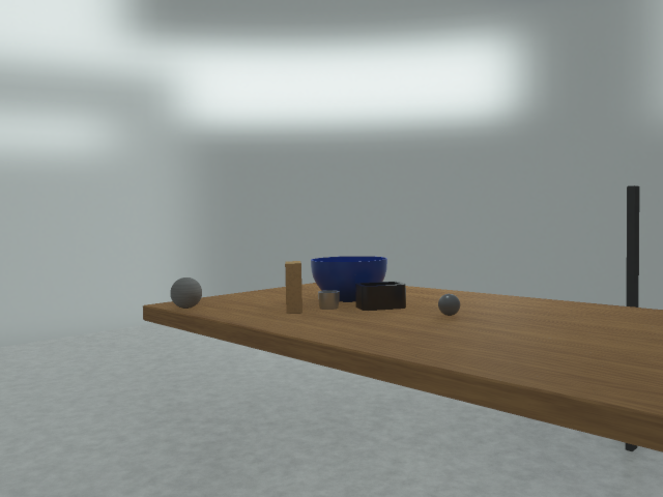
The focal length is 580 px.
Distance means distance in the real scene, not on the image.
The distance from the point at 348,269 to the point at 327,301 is 3 inches.
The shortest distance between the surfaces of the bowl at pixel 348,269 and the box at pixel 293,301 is 2 inches.
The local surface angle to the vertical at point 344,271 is 7°.
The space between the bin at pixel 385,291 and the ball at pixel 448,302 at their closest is 3 inches.
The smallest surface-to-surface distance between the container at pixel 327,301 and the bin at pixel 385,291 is 1 inch.
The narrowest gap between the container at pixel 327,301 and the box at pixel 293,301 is 1 inch.
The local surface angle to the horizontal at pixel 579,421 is 90°.
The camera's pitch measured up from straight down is 87°.
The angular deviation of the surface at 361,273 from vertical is 10°.
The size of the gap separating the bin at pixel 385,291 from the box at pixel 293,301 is 4 inches.
